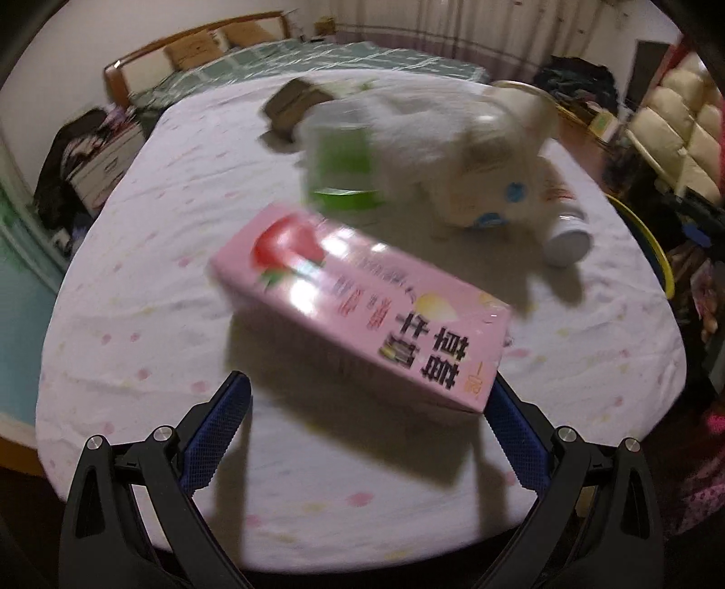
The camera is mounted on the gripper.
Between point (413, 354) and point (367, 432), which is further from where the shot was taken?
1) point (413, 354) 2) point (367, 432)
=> 2) point (367, 432)
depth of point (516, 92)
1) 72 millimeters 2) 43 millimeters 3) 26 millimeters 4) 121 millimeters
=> 4) 121 millimeters
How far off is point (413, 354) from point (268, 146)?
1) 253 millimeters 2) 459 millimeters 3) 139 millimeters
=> 1) 253 millimeters
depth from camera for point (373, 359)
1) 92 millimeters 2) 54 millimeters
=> 1) 92 millimeters
